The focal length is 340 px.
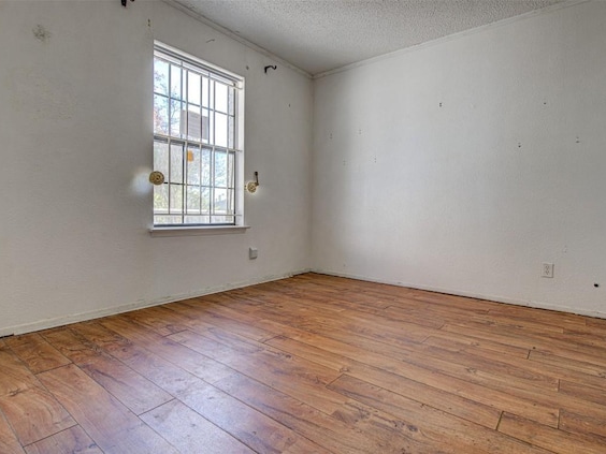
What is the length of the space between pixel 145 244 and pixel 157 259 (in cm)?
17

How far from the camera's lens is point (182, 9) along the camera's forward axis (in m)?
2.89

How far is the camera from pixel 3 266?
209 centimetres

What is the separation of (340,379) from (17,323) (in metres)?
2.04

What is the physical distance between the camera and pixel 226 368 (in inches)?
68.0

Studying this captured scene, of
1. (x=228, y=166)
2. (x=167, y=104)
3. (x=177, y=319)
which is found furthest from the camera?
(x=228, y=166)

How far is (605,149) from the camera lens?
2.60 metres

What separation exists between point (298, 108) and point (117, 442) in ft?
12.4

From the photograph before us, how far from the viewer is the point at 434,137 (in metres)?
3.42

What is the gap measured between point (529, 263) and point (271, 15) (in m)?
3.15

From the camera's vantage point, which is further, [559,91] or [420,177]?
[420,177]

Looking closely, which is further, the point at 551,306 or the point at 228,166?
the point at 228,166

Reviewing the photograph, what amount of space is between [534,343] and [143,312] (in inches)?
108

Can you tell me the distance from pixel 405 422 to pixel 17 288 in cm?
236

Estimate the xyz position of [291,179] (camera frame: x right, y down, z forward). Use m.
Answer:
(-0.13, -0.57, 4.11)

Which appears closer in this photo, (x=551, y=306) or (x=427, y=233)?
(x=551, y=306)

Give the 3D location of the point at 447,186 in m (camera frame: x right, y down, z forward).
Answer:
(1.45, -0.41, 3.36)

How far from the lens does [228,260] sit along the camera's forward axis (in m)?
3.42

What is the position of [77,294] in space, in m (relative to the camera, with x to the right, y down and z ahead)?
(-1.57, 0.47, 2.39)

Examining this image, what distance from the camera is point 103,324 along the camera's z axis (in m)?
2.35

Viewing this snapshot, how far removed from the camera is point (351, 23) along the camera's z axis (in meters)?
3.09

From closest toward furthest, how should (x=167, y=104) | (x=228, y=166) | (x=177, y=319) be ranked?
1. (x=177, y=319)
2. (x=167, y=104)
3. (x=228, y=166)

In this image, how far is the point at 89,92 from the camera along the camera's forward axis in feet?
7.87
